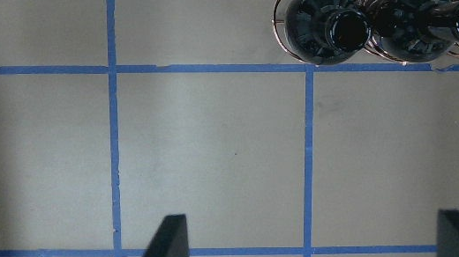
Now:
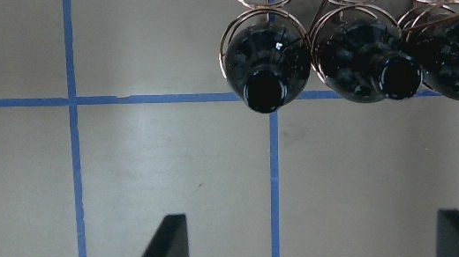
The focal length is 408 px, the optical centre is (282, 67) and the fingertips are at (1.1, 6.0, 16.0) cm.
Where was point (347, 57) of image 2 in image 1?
[404, 17]
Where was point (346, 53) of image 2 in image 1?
[403, 13]
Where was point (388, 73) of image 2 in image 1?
out of view
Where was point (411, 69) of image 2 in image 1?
out of view
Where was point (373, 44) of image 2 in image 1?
[431, 2]
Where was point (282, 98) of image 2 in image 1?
[366, 37]
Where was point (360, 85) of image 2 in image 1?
[418, 41]
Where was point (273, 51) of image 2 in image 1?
[336, 6]
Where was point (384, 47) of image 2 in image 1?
[443, 3]
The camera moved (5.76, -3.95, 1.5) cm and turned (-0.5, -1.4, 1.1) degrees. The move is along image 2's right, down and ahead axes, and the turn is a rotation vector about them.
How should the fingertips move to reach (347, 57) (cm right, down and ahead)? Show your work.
In image 1: (404, 17)
Lens distortion: small
With the camera's turn undone = (404, 17) rotated by (0.5, 1.4, -1.1) degrees = (414, 11)
Disparity in x = 414 − 347 = 67 px
Pixels from centre = 414 − 282 = 132 px
Depth = (focal length × move right − pixels from centre × move ahead) / disparity = (408 × 5.76 − 132 × 1.5) / 67 = (2350.08 − 198) / 67 = 2152.08 / 67 = 32.1 cm
Right of the camera = (x − centre x) × depth / focal length = (347 − 282) × 32.1 / 408 = 5.1 cm
Down from the camera = (y − centre y) × depth / focal length = (57 − 67) × 32.1 / 408 = -0.8 cm
Offset = (right, down, depth) − fingertips = (5.1, -0.8, 32.1) − (1.1, 6.0, 16.0) = (4.0, -6.8, 16.1) cm
Between the fingers? no
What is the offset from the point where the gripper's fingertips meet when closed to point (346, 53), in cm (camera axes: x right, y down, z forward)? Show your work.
In image 1: (403, 13)
Lens distortion: small
With the camera's turn undone = (403, 13) rotated by (0.5, 1.4, -1.1) degrees = (413, 7)
Disparity in x = 413 − 346 = 67 px
Pixels from centre = 413 − 282 = 131 px
Depth = (focal length × move right − pixels from centre × move ahead) / disparity = (408 × 5.76 − 131 × 1.5) / 67 = (2350.08 − 196.5) / 67 = 2153.58 / 67 = 32.1 cm
Right of the camera = (x − centre x) × depth / focal length = (346 − 282) × 32.1 / 408 = 5.0 cm
Down from the camera = (y − centre y) × depth / focal length = (53 − 67) × 32.1 / 408 = -1.1 cm
Offset = (right, down, depth) − fingertips = (5.0, -1.1, 32.1) − (1.1, 6.0, 16.0) = (3.9, -7.1, 16.1) cm
Between the fingers? no
